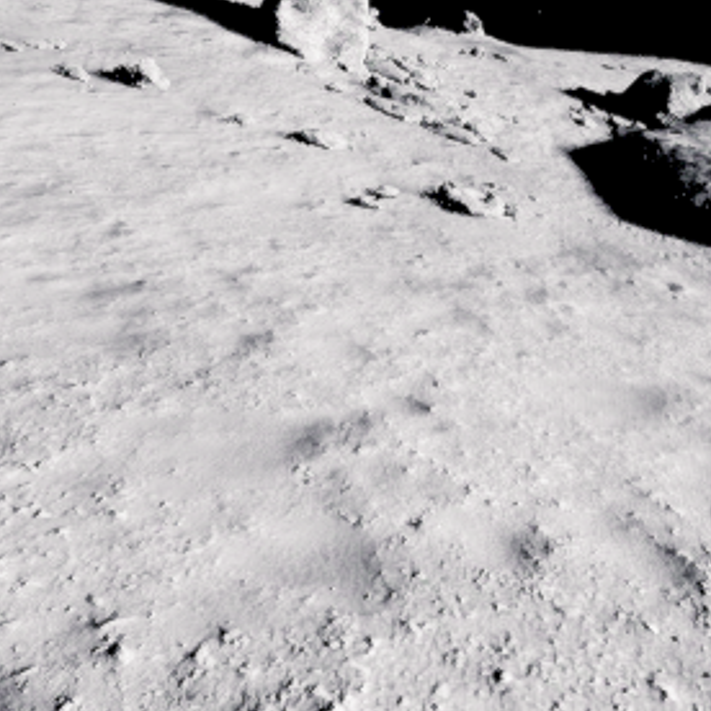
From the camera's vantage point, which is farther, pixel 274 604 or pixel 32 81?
pixel 32 81

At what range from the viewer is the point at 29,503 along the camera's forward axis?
17.1 feet

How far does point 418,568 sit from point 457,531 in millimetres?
572

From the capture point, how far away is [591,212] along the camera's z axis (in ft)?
64.4

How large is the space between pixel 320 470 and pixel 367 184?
12128 mm

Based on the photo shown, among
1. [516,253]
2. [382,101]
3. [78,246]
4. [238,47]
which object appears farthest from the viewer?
[238,47]

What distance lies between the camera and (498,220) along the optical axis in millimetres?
16985

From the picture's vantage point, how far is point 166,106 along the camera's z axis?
1932 cm

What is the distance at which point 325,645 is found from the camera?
13.4ft

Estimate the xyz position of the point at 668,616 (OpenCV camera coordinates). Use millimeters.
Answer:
(1882, 1568, 4602)

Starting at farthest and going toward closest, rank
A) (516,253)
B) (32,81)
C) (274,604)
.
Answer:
(32,81) > (516,253) > (274,604)

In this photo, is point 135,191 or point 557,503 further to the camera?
point 135,191

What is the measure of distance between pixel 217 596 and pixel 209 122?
15.9 meters

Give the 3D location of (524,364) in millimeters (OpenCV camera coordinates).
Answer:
(1879, 120, 8947)

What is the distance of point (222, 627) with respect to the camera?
165 inches

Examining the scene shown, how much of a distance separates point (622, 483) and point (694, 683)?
2511 mm

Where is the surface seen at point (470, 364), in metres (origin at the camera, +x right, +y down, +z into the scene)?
(1.24, 0.12, 8.68)

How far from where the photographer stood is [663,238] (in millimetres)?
18611

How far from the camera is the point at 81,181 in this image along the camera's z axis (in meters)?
13.9

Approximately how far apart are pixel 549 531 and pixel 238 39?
24.2 meters

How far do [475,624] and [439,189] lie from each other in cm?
1389

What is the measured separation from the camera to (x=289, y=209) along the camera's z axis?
14629mm

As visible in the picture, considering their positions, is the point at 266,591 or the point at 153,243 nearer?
the point at 266,591
